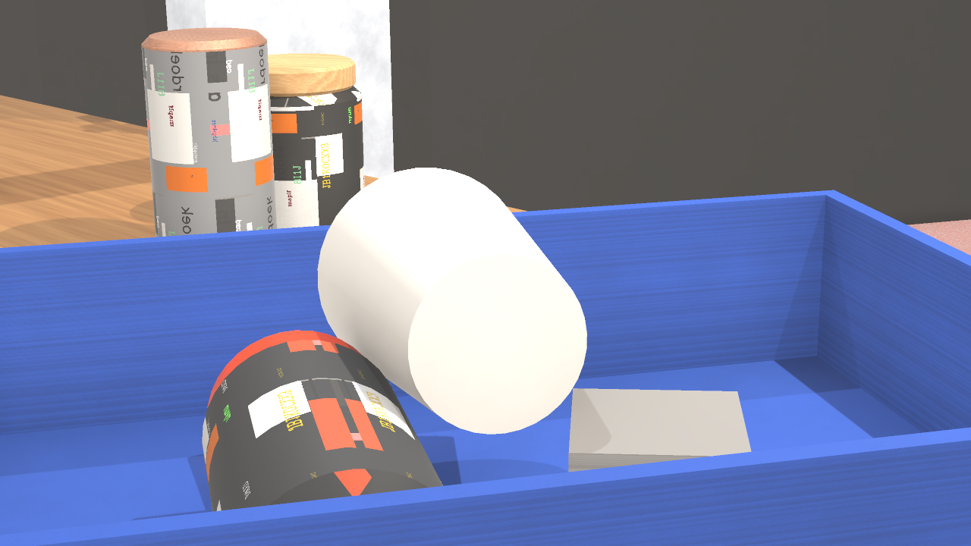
- How far is the point at (682, 384) from me, looking through this camera? No need to be exact.
- 62 centimetres.
- how far away is the point at (595, 29) from the camera in this shot
No need to be exact.
- 324 centimetres.
- Depth of the cup @ (452, 300) from the viewer? No need to be exact.
- 43 centimetres.
- Estimate the true distance between the jar @ (306, 426) and the cup @ (452, 300). No need to be exact.
- 6 centimetres.
